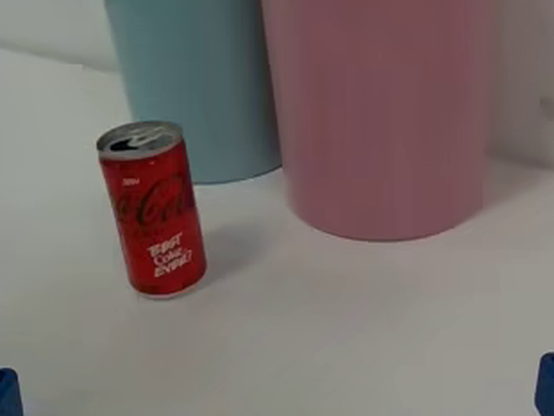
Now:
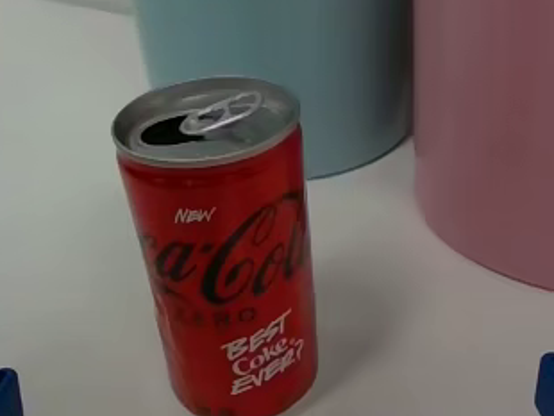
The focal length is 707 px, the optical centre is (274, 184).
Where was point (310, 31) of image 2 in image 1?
[220, 93]
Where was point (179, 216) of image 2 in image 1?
[124, 182]
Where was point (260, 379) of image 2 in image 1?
[169, 268]
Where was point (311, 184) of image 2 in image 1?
[229, 185]
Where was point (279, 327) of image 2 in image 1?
[177, 241]
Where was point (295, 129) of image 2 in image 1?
[180, 142]
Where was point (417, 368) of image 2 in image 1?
[259, 273]
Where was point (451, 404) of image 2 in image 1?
[271, 287]
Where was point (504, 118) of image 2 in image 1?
[309, 141]
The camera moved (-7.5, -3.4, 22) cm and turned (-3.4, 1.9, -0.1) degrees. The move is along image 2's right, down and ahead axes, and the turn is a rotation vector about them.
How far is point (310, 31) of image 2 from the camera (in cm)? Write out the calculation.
In image 1: (220, 93)
Lens distortion: small
With the camera's turn undone = (220, 93) rotated by (3.4, -1.9, 0.1) degrees = (196, 49)
Parallax in x = 196 - 310 = -114 px
Pixels from centre = 196 - 274 = -78 px
Depth = (focal length * move right - pixels from centre * move ahead) / parallax = (707 * (-7.5) - (-78) * 22) / (-114) = (-5302.5 - (-1716)) / (-114) = -3586.5 / (-114) = 31.5 cm
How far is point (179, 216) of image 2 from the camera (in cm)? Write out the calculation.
In image 1: (124, 182)
Lens distortion: small
With the camera's turn undone = (124, 182) rotated by (3.4, -1.9, 0.1) degrees = (99, 140)
Parallax in x = 99 - 179 = -80 px
Pixels from centre = 99 - 274 = -175 px
Depth = (focal length * move right - pixels from centre * move ahead) / parallax = (707 * (-7.5) - (-175) * 22) / (-80) = (-5302.5 - (-3850)) / (-80) = -1452.5 / (-80) = 18.2 cm
